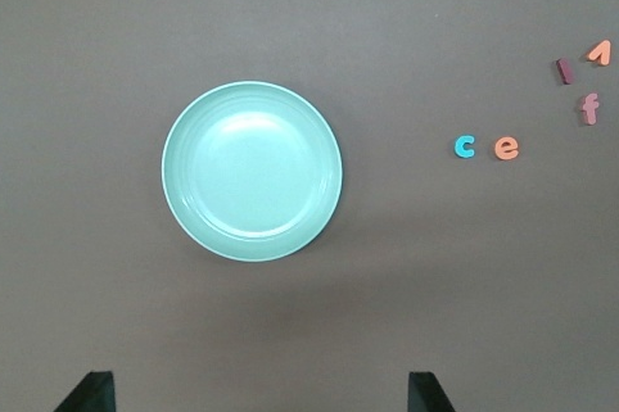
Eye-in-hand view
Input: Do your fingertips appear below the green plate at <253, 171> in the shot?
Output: Yes.
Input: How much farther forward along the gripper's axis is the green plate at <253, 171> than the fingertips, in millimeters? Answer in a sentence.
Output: To be level with the green plate at <253, 171>, the gripper must still advance 401 mm.
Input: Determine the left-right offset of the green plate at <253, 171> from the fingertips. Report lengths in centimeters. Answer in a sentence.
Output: Centering the tool tip on the green plate at <253, 171> calls for a sideways translation of 3.6 cm to the left.
